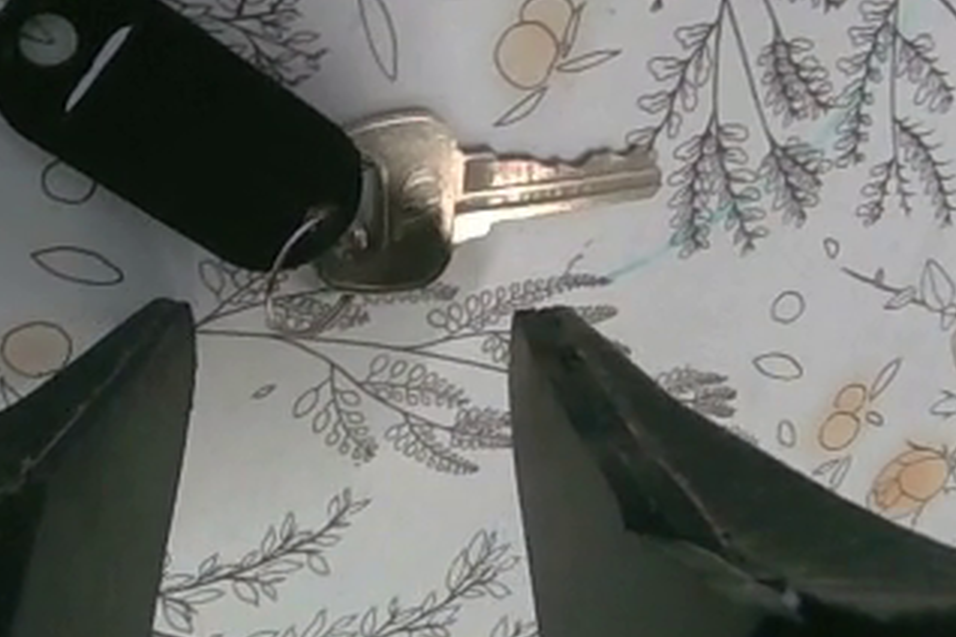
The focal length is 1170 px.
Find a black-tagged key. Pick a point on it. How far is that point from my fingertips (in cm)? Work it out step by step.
Where the fingertips would meet: at (344, 333), depth ≈ 14.9 cm
Black-tagged key: at (103, 73), depth ≈ 13.1 cm
Ahead = object depth - fingertip depth = 13.1 - 14.9 = -1.8 cm
Right of the fingertips ≈ -2.7 cm
Down from the fingertips ≈ -3.1 cm
Straight-line distance = √(ahead² + right² + down²) = √((-1.8)² + (-2.7)² + (-3.1)²) = 4.5 cm
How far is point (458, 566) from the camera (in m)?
0.18
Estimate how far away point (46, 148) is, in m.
0.13
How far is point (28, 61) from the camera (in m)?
0.13
